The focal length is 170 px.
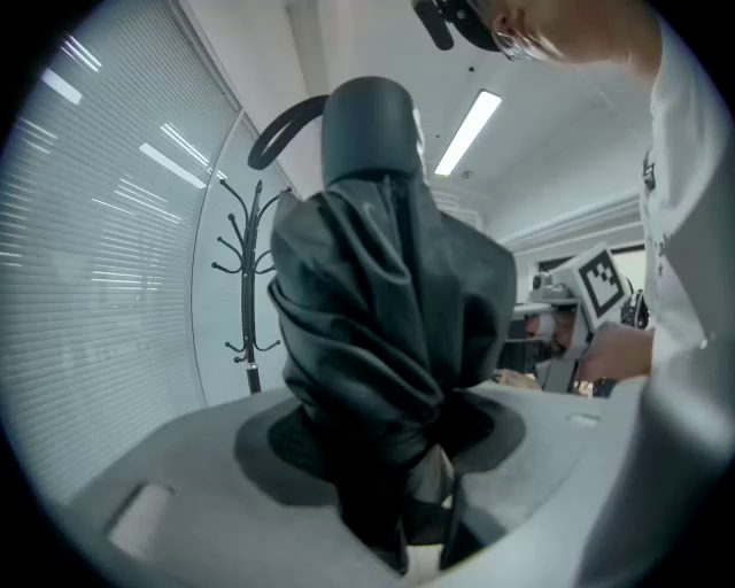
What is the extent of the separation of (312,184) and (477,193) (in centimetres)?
343.8

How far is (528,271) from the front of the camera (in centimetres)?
267.9

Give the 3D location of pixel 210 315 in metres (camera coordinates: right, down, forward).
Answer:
(-1.064, 0.154, 0.909)

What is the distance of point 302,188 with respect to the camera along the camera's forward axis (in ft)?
6.961

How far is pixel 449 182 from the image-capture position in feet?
9.945

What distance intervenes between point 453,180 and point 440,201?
1.647ft

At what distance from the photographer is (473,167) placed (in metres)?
2.486

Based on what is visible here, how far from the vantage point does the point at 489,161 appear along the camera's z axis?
2272 mm

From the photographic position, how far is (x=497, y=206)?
310.6cm

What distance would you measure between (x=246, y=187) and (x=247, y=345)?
1.322m

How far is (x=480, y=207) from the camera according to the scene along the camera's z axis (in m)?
3.387

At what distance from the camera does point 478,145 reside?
200.3 cm

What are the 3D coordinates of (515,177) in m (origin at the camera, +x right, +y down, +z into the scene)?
(2.827, -2.250, 2.420)
